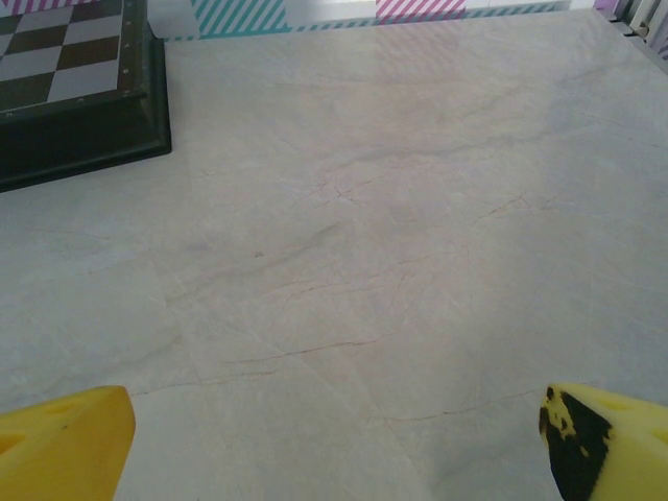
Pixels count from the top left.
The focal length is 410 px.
40 centimetres — is point [224, 436] closer than that to the camera? (yes/no) Yes
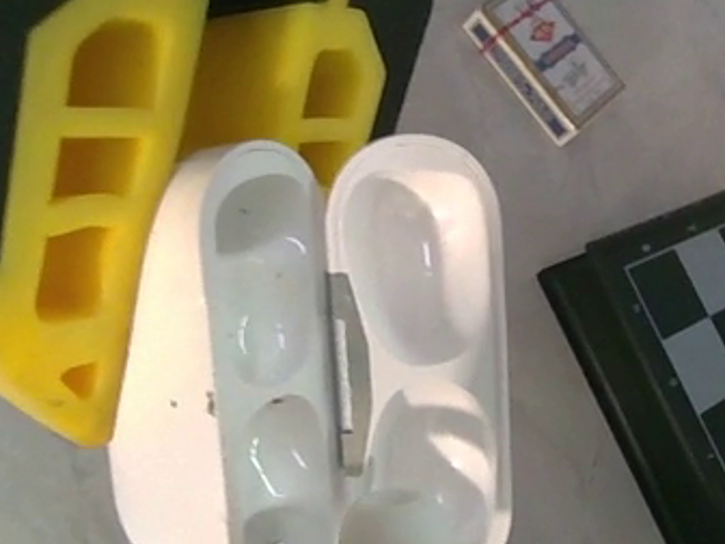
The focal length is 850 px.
29 centimetres — is point [682, 132] closer than that to the camera? (yes/no) No
